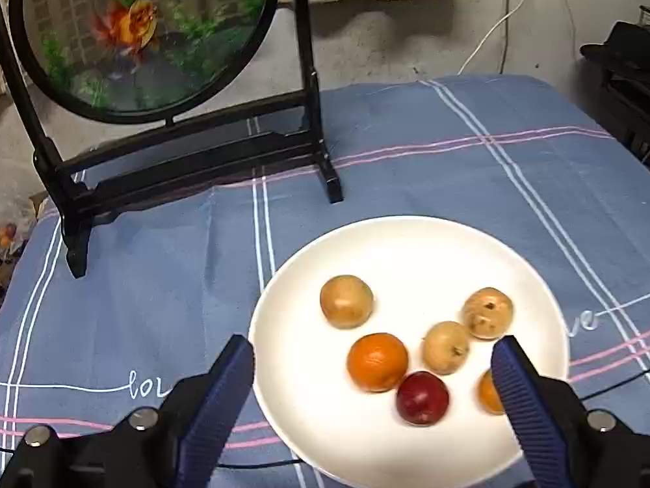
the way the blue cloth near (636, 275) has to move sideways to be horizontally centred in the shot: left.
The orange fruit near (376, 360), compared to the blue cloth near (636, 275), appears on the left side in the image.
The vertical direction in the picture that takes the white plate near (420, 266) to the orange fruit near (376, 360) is down.
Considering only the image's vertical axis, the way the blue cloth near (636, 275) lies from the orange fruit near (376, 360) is up.
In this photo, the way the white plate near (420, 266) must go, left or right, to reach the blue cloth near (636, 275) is right.
